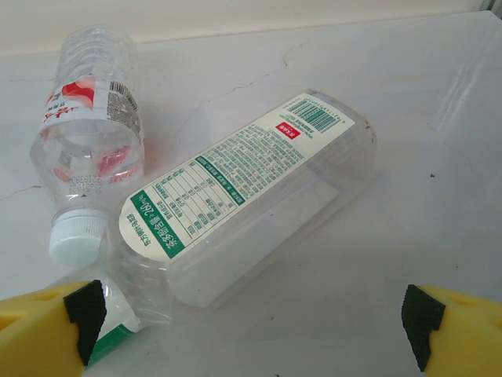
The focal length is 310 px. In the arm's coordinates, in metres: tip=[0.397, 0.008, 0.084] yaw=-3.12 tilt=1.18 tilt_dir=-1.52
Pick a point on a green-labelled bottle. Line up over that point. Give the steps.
Green-labelled bottle: pixel (251, 196)
Spot straight below the gripper: (265, 355)
Error right in the picture ≈ -0.002 m
Error up in the picture ≈ 0.048 m
Picture right, in the arm's axes = (cos(yaw), sin(yaw)) = (cos(-3.12), sin(-3.12)) = (-1.000, -0.022)
Picture up, in the arm's axes = (-sin(yaw), cos(yaw)) = (0.022, -1.000)
Move = error right × picture right + error up × picture up = -0.002 × (-1.000, -0.022) + 0.048 × (0.022, -1.000) = (0.003, -0.048) m
Target = tip + move = (0.397, 0.008) + (0.003, -0.048) = (0.400, -0.040) m
Length of the move = √(0.003² + (-0.048)²) = 0.048 m
Already lined up (within 0.02 m)? 0.048 ≥ 0.02, so no
